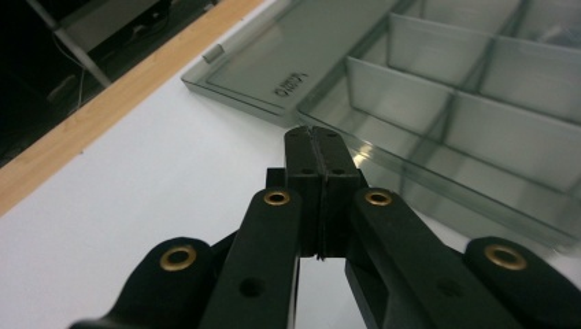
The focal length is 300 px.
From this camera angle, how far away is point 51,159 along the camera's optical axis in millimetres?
281

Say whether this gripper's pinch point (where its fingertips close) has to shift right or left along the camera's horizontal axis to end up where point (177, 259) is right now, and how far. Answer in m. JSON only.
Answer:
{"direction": "left", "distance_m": 0.034}

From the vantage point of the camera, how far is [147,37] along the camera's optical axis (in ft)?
5.805

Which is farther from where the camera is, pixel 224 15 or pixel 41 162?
pixel 224 15

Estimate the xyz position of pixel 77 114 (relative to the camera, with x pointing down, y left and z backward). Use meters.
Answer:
(-0.054, 0.229, -0.317)

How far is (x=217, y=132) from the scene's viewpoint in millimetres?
227

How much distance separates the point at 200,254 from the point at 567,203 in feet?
0.569

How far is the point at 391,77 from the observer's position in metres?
0.163

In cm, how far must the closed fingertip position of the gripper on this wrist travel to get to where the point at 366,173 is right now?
6.2

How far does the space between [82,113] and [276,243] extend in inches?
13.55

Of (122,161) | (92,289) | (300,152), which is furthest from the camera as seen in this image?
(122,161)

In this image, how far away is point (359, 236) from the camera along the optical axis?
7.4 cm

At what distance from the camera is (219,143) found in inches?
8.62

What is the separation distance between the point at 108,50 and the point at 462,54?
2.026m

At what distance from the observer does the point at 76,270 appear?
0.183 meters

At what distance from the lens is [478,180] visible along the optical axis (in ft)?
0.524

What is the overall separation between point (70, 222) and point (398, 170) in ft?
0.716

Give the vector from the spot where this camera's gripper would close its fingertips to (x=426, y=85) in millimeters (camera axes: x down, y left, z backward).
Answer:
(-42, -60, -39)

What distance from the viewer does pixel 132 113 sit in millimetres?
263

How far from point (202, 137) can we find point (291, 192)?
0.163 m

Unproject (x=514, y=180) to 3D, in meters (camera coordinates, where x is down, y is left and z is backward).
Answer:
(0.008, -0.118, -0.155)

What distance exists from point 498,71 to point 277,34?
0.185 meters

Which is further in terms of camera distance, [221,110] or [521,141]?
[221,110]

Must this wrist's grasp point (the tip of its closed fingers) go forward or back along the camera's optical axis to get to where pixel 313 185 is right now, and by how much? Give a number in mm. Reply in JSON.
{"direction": "back", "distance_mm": 26}

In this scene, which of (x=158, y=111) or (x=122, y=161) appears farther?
(x=158, y=111)

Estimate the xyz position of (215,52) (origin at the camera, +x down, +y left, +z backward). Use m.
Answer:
(-0.102, 0.068, -0.271)

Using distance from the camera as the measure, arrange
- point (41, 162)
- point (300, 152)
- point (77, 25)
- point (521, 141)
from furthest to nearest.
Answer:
point (77, 25), point (41, 162), point (521, 141), point (300, 152)
